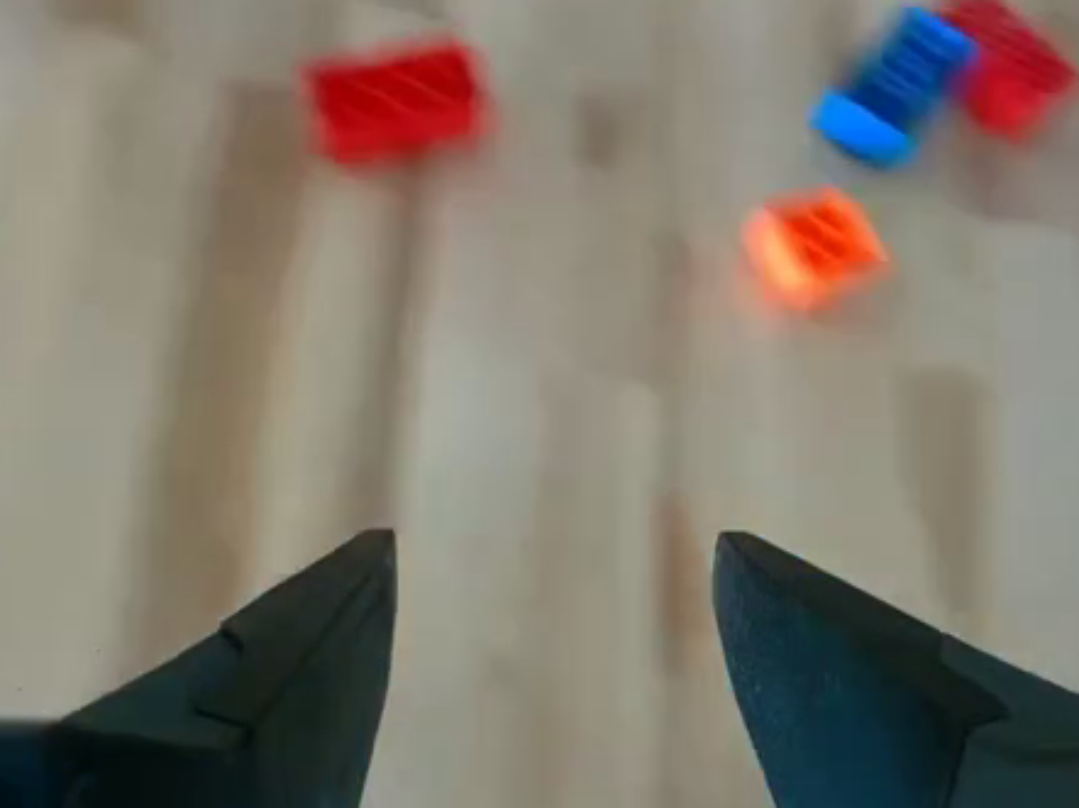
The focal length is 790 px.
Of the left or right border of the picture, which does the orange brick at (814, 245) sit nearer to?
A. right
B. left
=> A
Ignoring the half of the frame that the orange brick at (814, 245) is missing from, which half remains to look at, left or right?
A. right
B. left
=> A
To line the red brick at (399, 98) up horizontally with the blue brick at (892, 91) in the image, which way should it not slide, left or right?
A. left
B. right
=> A
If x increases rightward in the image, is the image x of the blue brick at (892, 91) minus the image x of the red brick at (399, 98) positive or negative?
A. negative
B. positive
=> B
